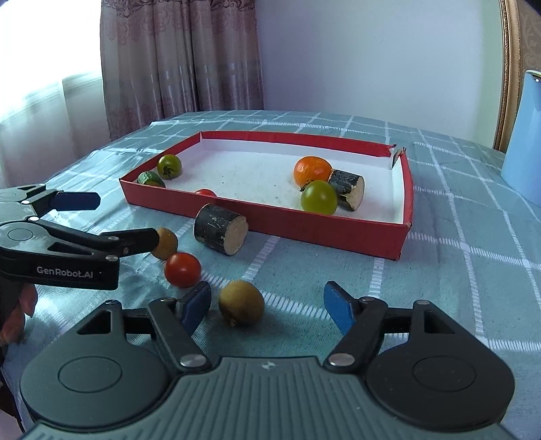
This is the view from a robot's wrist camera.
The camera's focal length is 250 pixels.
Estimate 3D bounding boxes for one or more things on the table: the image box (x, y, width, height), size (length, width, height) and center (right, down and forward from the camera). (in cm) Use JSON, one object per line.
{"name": "brown round fruit", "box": [218, 280, 47, 47], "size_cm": [2.6, 1.9, 2.5], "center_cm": [-1.7, 5.3, 14.8]}

